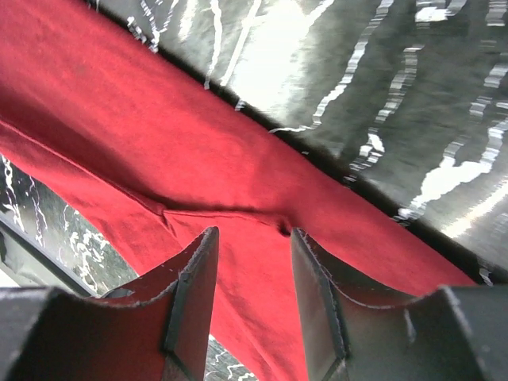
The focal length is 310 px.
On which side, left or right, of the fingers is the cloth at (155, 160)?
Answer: left
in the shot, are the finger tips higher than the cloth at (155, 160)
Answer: no
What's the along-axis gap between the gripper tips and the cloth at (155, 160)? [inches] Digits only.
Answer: 3.0
